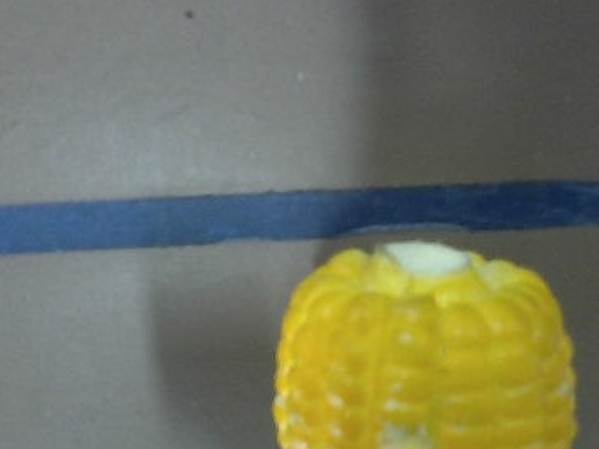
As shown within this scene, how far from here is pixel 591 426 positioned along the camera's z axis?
0.573ft

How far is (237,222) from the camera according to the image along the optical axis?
16.4 cm

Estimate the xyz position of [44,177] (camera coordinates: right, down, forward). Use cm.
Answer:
(-5.2, -0.9, 16.2)

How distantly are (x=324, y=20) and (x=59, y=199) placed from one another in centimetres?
6.5

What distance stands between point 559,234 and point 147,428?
10.1cm

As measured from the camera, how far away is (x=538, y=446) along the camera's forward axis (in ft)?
0.38

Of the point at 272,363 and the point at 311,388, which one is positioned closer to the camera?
the point at 311,388

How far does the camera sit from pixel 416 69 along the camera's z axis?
0.516ft

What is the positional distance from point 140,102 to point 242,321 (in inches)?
1.98

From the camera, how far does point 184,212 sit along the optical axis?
6.43 inches

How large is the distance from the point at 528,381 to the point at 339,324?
0.098 ft

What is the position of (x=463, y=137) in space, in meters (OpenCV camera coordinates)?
(0.034, -0.018, 0.160)

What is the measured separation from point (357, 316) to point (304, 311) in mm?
11

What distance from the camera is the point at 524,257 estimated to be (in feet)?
0.55

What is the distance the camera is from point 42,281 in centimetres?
16.7

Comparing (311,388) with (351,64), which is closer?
(311,388)

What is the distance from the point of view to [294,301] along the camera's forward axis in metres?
0.13

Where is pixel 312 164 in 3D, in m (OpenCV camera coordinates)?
(0.003, -0.012, 0.162)

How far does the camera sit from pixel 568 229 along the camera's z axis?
0.540ft

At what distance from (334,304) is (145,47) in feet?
0.23

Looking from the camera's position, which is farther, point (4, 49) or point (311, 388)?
point (4, 49)
